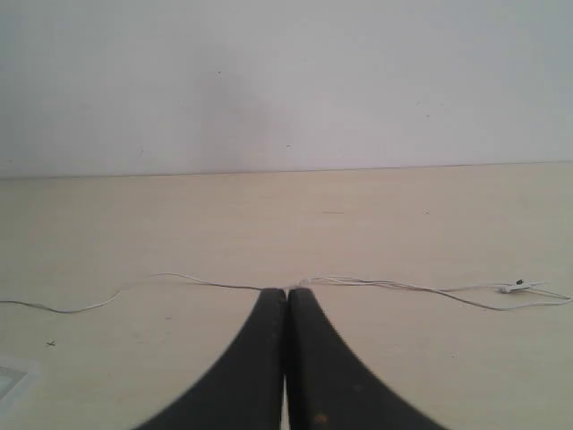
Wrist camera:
estimated depth of the point at <332, 118> - 66.5cm.
distance from camera to the point at <525, 139> - 63.5cm.
closest between the point at <228, 153> and the point at <512, 107> - The point at <512, 107>.
